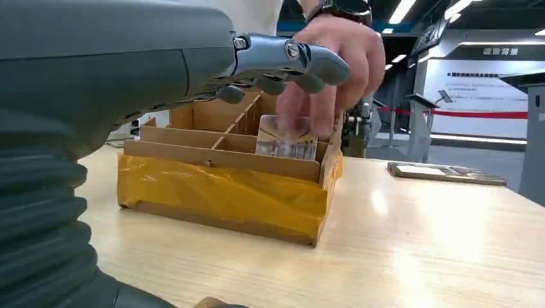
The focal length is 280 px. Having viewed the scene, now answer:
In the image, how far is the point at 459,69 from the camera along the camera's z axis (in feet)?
16.872

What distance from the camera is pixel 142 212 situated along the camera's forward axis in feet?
0.846

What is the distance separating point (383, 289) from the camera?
0.166 meters

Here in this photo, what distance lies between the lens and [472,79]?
16.705 ft

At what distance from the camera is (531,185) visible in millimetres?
1092

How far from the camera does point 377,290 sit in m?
0.164

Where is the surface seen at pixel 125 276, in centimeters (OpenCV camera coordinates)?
(-9.2, 7.4, 16.6)

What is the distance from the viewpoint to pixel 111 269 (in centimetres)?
17.2

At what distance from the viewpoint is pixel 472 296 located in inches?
6.37

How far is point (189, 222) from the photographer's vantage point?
0.796 ft

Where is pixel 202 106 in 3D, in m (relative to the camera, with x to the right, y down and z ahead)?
(-0.088, -0.059, 0.329)
